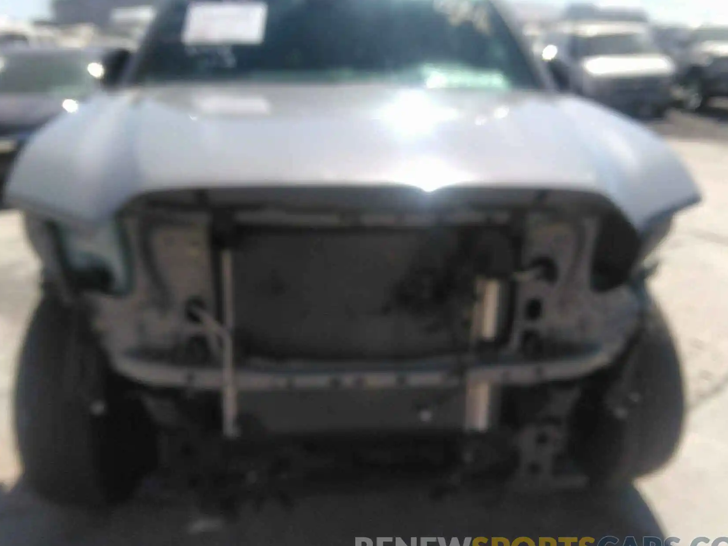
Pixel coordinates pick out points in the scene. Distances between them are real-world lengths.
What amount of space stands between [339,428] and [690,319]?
2.81 m

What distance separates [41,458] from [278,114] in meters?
1.15

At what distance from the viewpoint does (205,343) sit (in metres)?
1.89

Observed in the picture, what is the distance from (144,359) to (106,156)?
19.8 inches

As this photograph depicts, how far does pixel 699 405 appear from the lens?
3.21m

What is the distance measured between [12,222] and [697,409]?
5138 millimetres

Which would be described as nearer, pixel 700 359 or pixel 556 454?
pixel 556 454

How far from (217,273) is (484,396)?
75 centimetres

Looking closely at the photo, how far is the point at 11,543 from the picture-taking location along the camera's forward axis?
2294mm

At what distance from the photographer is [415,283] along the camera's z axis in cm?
191

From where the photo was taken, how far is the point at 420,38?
300cm

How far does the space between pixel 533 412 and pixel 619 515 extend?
2.33 feet

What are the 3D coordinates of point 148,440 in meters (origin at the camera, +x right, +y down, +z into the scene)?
(-0.62, 0.48, 2.22)

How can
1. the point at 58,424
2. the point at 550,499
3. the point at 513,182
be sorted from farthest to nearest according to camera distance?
the point at 550,499 > the point at 58,424 > the point at 513,182

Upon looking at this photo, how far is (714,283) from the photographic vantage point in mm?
4729

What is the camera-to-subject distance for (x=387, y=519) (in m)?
2.44

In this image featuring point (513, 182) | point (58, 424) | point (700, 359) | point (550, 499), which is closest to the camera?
point (513, 182)

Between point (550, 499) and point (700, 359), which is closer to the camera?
point (550, 499)

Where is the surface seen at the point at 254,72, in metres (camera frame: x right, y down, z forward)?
(-0.41, -0.74, 2.85)

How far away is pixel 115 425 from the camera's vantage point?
6.86 feet

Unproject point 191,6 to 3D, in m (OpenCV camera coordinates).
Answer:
(-0.70, -1.08, 3.11)

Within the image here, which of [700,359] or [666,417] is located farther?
[700,359]

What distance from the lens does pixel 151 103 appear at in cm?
239
